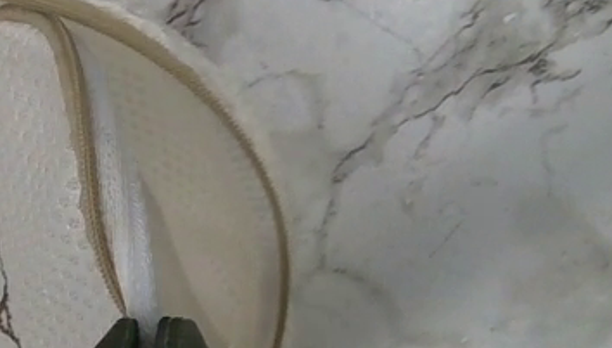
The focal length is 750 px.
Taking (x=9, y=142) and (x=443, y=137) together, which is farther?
(x=443, y=137)

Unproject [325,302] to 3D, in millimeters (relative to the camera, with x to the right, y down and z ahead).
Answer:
(6, 45, 262)

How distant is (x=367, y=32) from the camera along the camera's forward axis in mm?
255

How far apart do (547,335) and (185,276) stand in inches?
5.72

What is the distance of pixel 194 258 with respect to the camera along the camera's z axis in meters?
0.162

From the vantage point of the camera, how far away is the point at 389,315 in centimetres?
26.0

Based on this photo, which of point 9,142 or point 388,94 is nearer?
point 9,142

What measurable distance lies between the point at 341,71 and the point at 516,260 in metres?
0.084

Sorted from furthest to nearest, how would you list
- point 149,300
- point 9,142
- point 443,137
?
point 443,137, point 9,142, point 149,300

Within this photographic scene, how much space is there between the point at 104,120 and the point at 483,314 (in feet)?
0.507

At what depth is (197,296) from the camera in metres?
0.162

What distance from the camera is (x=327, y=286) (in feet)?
0.858

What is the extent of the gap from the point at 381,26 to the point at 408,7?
10mm

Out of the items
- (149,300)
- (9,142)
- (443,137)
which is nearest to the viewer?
(149,300)

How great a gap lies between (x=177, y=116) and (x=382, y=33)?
0.109 m

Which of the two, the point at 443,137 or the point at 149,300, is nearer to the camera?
the point at 149,300

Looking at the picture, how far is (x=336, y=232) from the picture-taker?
260 millimetres

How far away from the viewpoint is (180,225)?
0.160 metres

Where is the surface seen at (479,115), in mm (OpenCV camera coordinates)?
(54, -18, 254)

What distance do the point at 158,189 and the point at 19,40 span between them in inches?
1.87

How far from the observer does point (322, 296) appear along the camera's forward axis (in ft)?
0.859

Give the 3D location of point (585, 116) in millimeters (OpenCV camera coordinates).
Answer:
(85, -17, 251)

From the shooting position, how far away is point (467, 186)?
255mm
